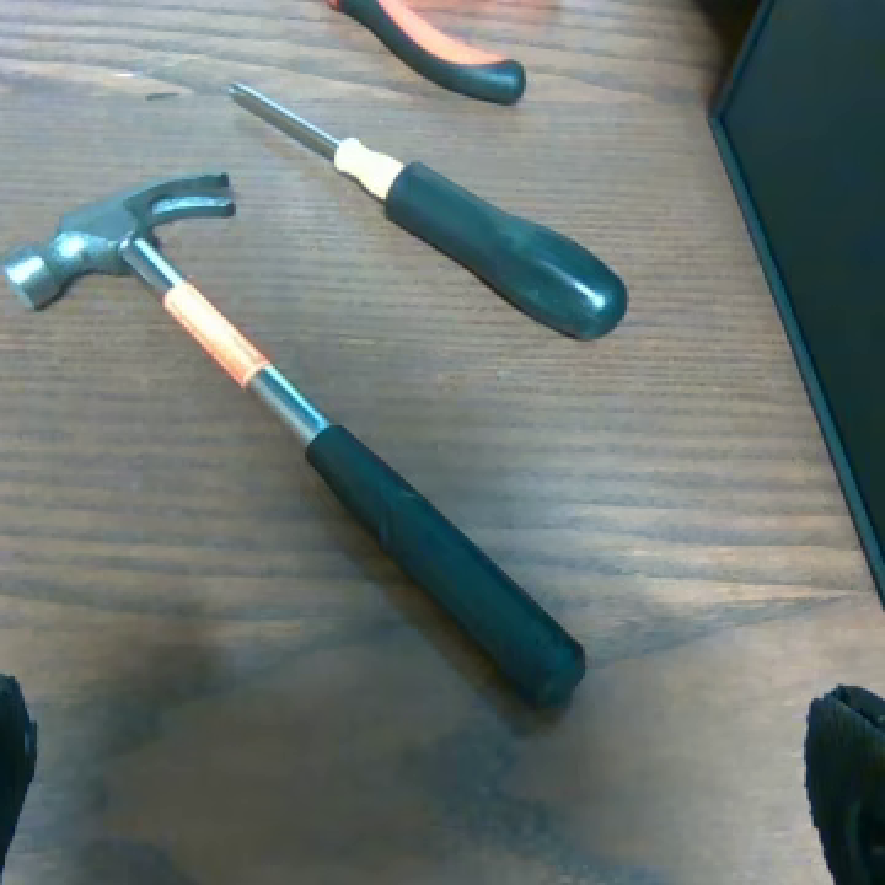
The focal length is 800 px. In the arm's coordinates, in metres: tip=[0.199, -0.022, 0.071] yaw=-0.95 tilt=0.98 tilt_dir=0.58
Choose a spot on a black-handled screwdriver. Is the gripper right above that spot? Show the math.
Black-handled screwdriver: at (546, 274)
Where the gripper would land: (390, 801)
Gap right in the picture ≈ 0.038 m
Gap up in the picture ≈ 0.130 m
Picture right, in the arm's axes = (cos(yaw), sin(yaw)) = (cos(-0.95), sin(-0.95)) = (0.582, -0.813)
Picture up, in the arm's axes = (-sin(yaw), cos(yaw)) = (0.813, 0.582)
Move = gap right · picture right + gap up · picture up = 0.038 · (0.582, -0.813) + 0.130 · (0.813, 0.582) = (0.128, 0.045) m
New position = tip + move = (0.199, -0.022) + (0.128, 0.045) = (0.327, 0.023) m
Length of the move = √(0.128² + 0.045²) = 0.136 m
Lined up (within 0.02 m)? 0.136 ≥ 0.02, so no
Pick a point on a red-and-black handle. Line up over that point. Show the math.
Red-and-black handle: at (475, 72)
Where the gripper would land: (390, 801)
Gap right in the picture ≈ 0.021 m
Gap up in the picture ≈ 0.221 m
Picture right, in the arm's axes = (cos(yaw), sin(yaw)) = (cos(-0.95), sin(-0.95)) = (0.582, -0.813)
Picture up, in the arm's axes = (-sin(yaw), cos(yaw)) = (0.813, 0.582)
Move = gap right · picture right + gap up · picture up = 0.021 · (0.582, -0.813) + 0.221 · (0.813, 0.582) = (0.192, 0.112) m
New position = tip + move = (0.199, -0.022) + (0.192, 0.112) = (0.391, 0.090) m
Length of the move = √(0.192² + 0.112²) = 0.222 m
Lined up already (within 0.02 m)? 0.222 ≥ 0.02, so no
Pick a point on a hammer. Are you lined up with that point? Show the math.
Hammer: at (104, 244)
Where the gripper would land: (390, 801)
Gap right in the picture ≈ -0.083 m
Gap up in the picture ≈ 0.135 m
Picture right, in the arm's axes = (cos(yaw), sin(yaw)) = (cos(-0.95), sin(-0.95)) = (0.582, -0.813)
Picture up, in the arm's axes = (-sin(yaw), cos(yaw)) = (0.813, 0.582)
Move = gap right · picture right + gap up · picture up = -0.083 · (0.582, -0.813) + 0.135 · (0.813, 0.582) = (0.061, 0.146) m
New position = tip + move = (0.199, -0.022) + (0.061, 0.146) = (0.260, 0.124) m
Length of the move = √(0.061² + 0.146²) = 0.158 m
Lined up (within 0.02 m)? 0.158 ≥ 0.02, so no
